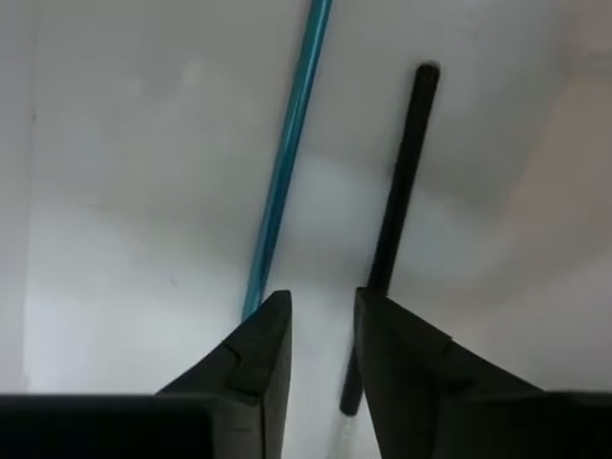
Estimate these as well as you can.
In the end effector's frame, what displacement reaches the black stick in centimetres?
right 2.4, then up 5.7, then forward 0.8

